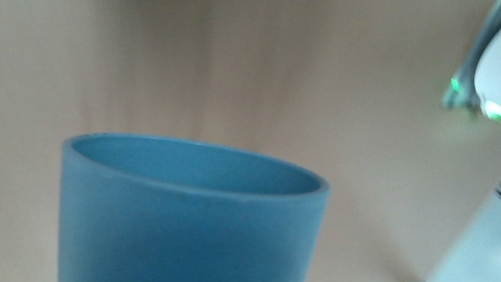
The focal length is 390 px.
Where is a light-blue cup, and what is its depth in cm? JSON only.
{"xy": [188, 236], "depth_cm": 8.3}
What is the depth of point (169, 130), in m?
0.465
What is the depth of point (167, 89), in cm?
43.0
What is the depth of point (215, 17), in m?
0.393
